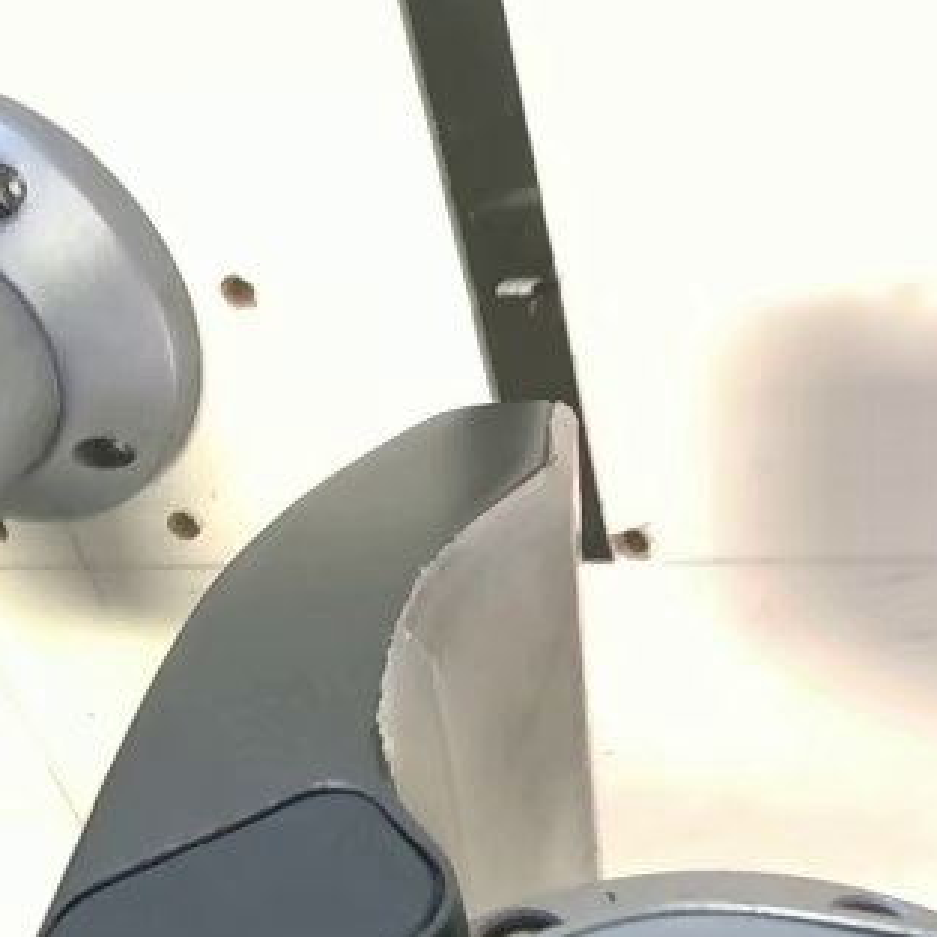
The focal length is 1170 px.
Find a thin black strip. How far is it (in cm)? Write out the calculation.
Pixel: (496, 168)
Edge pixels: (452, 216), (542, 194)
Span in the image = √((542 - 452)² + (216 - 194)²) = 93 px
Actual span ≈ 1.9 cm
Distance from the camera = focal length × actual span / span in the image = 1170 × 1.9 / 93 = 23.9 cm
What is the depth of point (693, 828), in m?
0.32
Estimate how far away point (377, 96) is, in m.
0.22
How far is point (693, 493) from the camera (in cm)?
25.8
